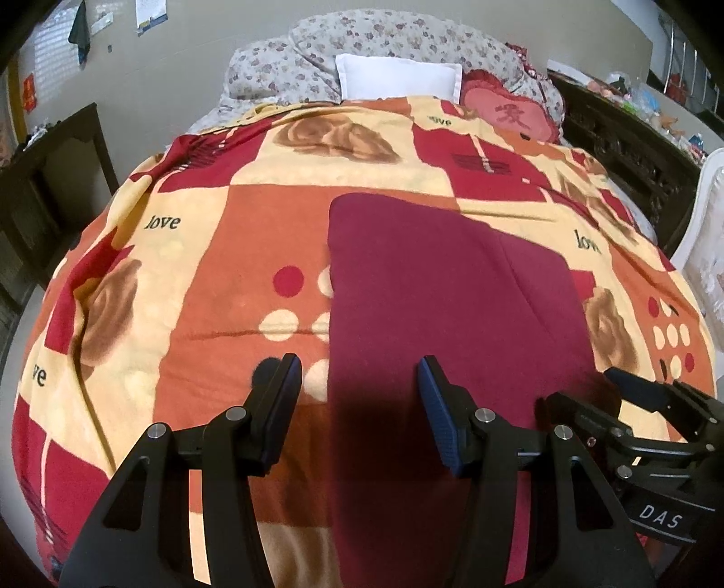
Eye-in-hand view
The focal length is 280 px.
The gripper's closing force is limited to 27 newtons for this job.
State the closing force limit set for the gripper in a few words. 27 newtons
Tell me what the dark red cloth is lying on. The dark red cloth is lying on a patterned blanket on the bed.
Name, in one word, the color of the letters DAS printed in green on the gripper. White
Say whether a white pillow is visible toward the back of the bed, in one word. Yes
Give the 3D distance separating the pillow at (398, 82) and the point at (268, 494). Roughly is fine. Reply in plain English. The point at (268, 494) lies at a distance from the pillow at (398, 82) of about 95 centimeters.
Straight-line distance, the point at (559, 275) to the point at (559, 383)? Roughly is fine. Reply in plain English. Going straight from the point at (559, 275) to the point at (559, 383) covers 9 centimeters.
